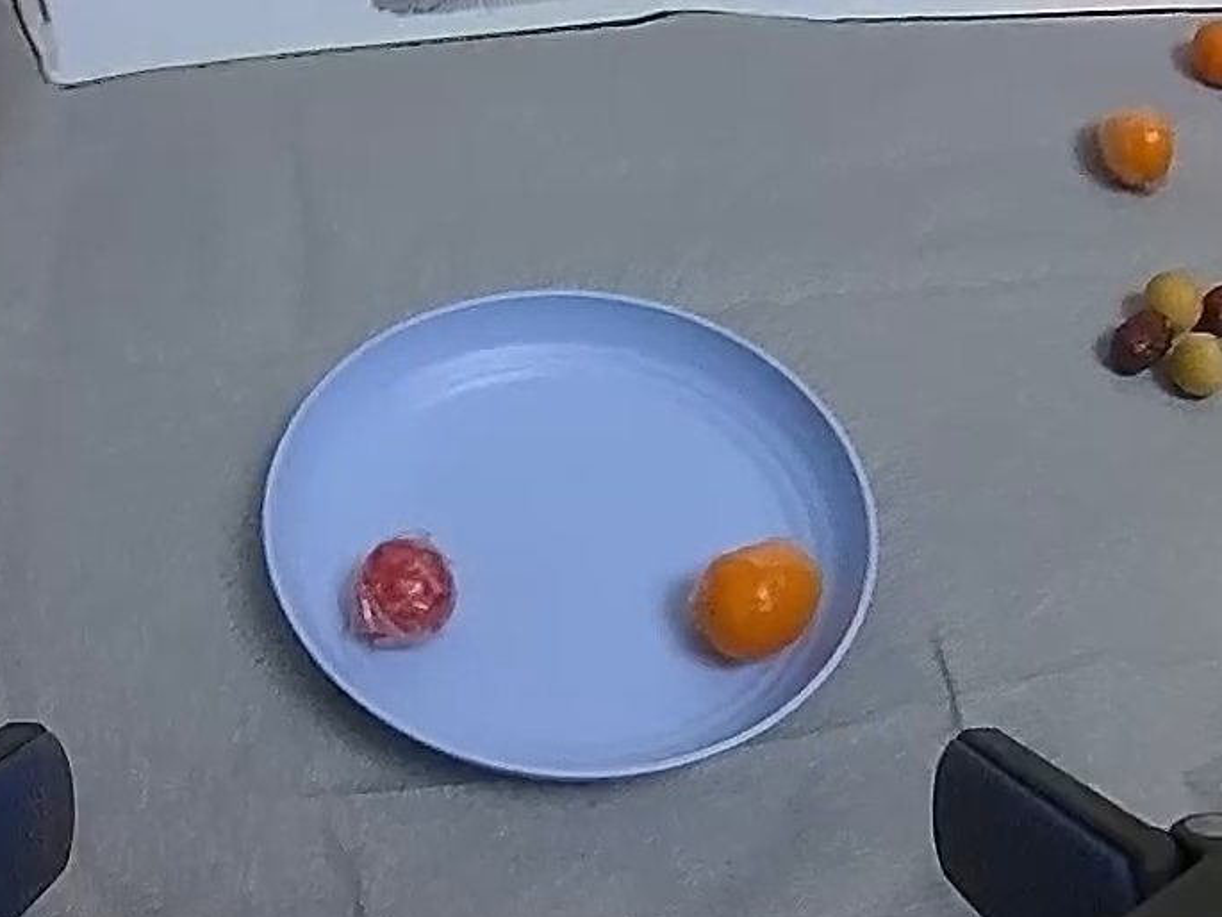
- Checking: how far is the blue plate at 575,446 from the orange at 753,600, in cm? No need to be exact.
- About 10 cm, straight-line.
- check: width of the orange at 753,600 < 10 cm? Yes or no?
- Yes
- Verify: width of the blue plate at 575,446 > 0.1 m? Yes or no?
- Yes
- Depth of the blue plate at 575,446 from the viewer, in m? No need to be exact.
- Approximately 0.47 m.
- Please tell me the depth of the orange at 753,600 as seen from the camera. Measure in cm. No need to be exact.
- Approximately 40 cm.
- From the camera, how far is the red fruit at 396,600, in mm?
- 404 mm or so.
